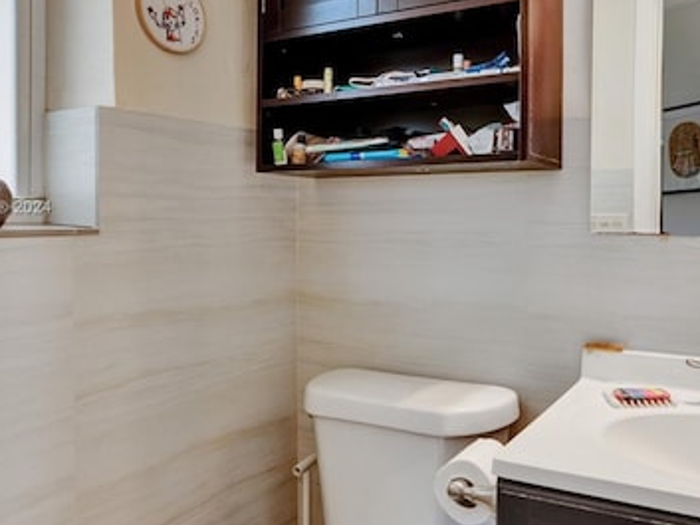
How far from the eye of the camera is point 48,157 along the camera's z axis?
137 cm

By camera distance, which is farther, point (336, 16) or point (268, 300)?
point (268, 300)

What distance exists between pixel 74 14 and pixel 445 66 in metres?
0.76

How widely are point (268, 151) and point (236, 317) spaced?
0.39 metres

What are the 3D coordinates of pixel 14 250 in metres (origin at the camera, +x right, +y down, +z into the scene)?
(-0.55, -0.02, 1.18)

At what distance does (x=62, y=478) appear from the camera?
1.27 meters

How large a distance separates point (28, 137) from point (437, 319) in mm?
919

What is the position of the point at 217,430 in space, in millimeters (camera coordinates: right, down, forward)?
(-288, 371, 1567)

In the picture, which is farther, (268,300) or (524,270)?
(268,300)

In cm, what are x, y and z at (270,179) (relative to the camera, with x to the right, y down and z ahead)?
(-19, -21, 166)

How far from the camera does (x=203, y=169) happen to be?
1490mm

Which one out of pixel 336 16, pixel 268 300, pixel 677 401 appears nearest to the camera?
pixel 677 401

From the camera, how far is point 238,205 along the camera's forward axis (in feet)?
5.19

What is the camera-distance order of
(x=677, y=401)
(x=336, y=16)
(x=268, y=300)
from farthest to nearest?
1. (x=268, y=300)
2. (x=336, y=16)
3. (x=677, y=401)

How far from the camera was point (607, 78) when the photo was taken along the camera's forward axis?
4.18 ft

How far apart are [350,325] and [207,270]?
38 centimetres

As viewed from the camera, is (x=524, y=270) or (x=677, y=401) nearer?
(x=677, y=401)

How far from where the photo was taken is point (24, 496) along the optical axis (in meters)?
1.22

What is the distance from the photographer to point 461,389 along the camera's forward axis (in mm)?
1430

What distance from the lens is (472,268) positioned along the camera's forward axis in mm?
1471

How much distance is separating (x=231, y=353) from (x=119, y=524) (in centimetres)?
39

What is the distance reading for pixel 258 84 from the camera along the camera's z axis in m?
1.54

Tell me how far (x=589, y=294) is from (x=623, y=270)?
0.09 meters
